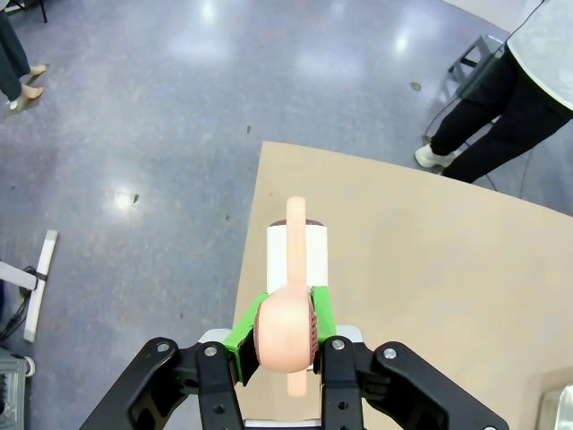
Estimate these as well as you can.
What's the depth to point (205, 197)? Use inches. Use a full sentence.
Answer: The depth of point (205, 197) is 53.1 in.
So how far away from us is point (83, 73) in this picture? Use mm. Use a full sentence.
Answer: The distance between the lens and point (83, 73) is 1509 mm.
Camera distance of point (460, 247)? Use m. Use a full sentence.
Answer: Seen from the camera, point (460, 247) lies at a depth of 0.449 m.
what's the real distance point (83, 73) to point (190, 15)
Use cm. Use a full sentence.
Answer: Measured in 3D, the distance from point (83, 73) to point (190, 15) is 76.9 cm.
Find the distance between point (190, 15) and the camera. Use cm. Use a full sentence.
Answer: Looking through the camera, point (190, 15) is about 175.9 cm away.
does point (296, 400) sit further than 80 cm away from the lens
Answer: No.
